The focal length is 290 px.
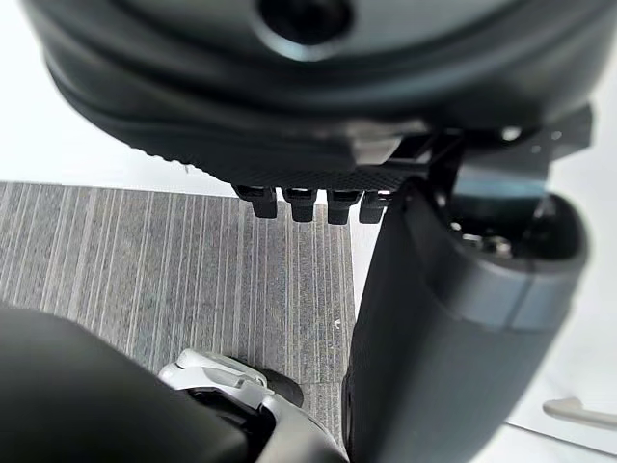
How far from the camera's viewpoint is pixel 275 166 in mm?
67

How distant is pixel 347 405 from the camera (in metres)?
0.083

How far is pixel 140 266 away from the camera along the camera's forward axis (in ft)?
2.036

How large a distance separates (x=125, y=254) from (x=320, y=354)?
18.80 inches

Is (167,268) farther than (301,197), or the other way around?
(167,268)

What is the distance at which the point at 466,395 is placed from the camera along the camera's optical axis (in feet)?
0.164

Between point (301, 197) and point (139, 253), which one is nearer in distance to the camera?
point (301, 197)

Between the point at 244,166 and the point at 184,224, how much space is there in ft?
2.185

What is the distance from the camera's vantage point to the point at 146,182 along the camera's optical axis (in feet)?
2.134

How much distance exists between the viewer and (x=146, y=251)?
24.84 inches

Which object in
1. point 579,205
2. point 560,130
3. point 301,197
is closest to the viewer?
point 560,130

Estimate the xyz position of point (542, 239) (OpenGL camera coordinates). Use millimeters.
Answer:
(35, 1, -45)

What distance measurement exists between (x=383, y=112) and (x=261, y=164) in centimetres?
3.0

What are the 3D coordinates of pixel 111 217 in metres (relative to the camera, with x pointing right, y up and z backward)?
(-0.461, 0.063, -0.633)

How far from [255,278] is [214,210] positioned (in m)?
0.191

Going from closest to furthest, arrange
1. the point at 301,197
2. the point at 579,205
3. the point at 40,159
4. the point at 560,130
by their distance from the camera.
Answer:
1. the point at 560,130
2. the point at 301,197
3. the point at 579,205
4. the point at 40,159

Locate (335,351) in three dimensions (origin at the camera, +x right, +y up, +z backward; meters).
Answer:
(0.031, -0.241, -0.659)

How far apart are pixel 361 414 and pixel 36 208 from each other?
82.3cm

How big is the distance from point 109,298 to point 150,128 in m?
0.686

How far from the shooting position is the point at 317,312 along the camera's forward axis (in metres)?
0.673

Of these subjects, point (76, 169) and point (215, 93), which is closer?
point (215, 93)

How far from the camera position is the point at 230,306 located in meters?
0.637

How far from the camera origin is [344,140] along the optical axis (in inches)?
2.14
